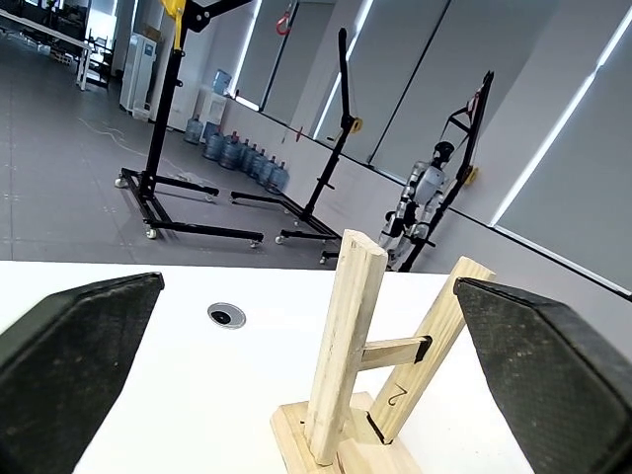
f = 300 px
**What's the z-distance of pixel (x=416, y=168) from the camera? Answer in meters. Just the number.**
2.036

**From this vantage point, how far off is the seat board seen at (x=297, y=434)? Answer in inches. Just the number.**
11.3

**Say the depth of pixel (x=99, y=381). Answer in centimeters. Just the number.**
6.9

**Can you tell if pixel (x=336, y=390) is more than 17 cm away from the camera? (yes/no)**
yes

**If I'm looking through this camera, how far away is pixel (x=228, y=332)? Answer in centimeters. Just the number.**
41.7

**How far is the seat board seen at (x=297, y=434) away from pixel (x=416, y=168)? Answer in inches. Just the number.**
80.3

